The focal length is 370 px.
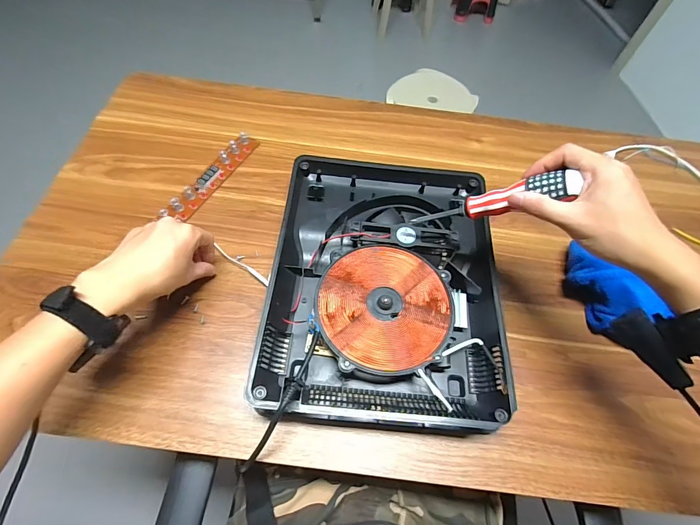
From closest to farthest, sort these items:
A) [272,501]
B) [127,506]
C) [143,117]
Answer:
[272,501], [143,117], [127,506]

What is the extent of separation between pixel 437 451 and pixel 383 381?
0.09 metres

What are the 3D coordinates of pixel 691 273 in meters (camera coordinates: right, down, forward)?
(0.271, 0.009, 0.291)

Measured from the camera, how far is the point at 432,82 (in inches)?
47.19

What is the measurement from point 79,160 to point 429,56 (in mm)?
2415

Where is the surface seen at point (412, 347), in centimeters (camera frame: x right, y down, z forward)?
(6.8, 9.3, 40.3)

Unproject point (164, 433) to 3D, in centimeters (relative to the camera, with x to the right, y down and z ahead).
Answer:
(-20.0, 18.5, 39.6)

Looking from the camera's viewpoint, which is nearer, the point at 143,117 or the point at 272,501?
the point at 272,501

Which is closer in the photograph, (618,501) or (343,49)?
(618,501)

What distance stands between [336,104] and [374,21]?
2038mm

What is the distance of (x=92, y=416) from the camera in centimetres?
40.0

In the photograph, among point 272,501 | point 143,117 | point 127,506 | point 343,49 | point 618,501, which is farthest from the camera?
point 343,49

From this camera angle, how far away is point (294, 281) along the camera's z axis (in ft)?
1.53

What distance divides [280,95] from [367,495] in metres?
0.67

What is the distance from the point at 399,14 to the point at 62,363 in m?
2.67

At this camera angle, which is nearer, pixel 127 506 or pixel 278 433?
pixel 278 433

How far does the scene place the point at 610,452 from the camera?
410 millimetres

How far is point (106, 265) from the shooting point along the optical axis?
13.64 inches

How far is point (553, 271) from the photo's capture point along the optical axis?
526 millimetres

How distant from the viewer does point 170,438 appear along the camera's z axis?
39.5 centimetres

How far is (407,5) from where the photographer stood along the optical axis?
2.29 metres

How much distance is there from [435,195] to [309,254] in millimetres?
205

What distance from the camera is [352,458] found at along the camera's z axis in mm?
390
